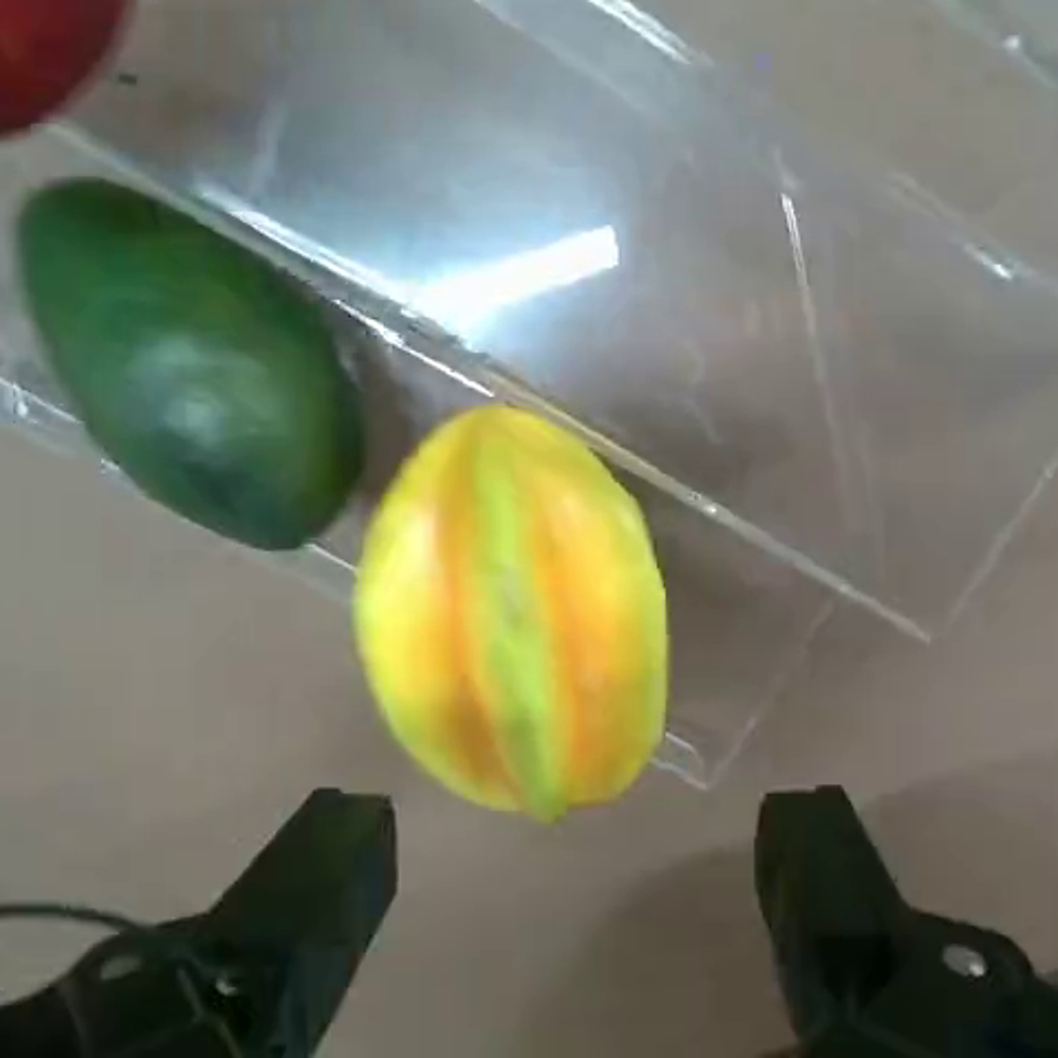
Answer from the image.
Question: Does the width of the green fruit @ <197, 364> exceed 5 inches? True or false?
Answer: false

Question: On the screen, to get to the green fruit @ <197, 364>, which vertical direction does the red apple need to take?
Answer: down

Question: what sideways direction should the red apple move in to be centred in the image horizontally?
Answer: right

